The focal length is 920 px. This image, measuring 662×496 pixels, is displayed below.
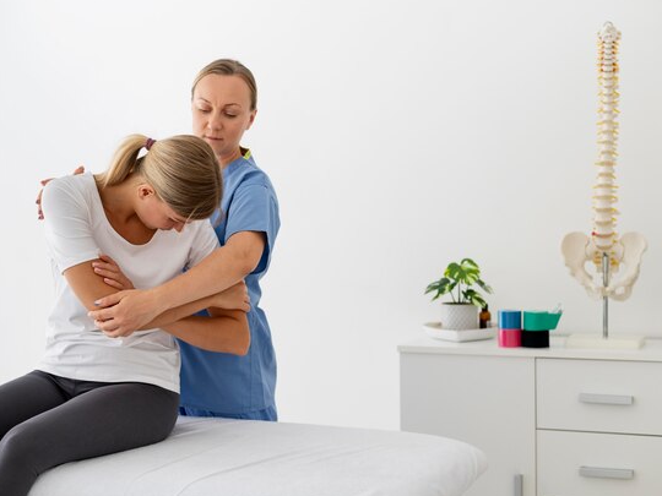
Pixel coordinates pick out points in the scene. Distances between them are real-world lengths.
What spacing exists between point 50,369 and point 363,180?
4.75 feet

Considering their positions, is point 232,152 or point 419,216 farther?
point 419,216

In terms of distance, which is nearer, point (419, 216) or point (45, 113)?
point (419, 216)

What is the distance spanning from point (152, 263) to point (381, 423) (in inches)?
55.3

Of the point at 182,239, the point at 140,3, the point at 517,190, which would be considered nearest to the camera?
the point at 182,239

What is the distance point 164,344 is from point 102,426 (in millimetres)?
259

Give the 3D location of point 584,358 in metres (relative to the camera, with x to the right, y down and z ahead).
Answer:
(0.65, 0.28, 2.35)

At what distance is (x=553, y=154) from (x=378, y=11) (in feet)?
2.42

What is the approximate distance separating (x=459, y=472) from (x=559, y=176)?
1.38 metres

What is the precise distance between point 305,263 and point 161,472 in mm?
1596

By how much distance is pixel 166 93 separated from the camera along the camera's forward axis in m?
3.25

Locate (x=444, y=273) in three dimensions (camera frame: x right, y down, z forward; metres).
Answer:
(0.34, 0.08, 2.75)

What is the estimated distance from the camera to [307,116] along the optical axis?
10.0 ft

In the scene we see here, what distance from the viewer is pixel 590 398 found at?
2.33 metres

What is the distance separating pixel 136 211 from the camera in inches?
69.4

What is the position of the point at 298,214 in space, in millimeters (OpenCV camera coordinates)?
(-108, -110, 3066)

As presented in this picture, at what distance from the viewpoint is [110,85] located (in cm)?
333

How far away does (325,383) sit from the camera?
306 centimetres

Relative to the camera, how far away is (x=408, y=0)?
2.92m

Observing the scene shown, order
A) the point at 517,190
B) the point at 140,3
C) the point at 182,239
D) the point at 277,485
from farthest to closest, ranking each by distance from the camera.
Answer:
the point at 140,3 > the point at 517,190 > the point at 182,239 > the point at 277,485

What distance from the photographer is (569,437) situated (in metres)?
2.36

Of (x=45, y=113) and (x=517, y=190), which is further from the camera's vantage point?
(x=45, y=113)

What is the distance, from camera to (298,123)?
3.07m
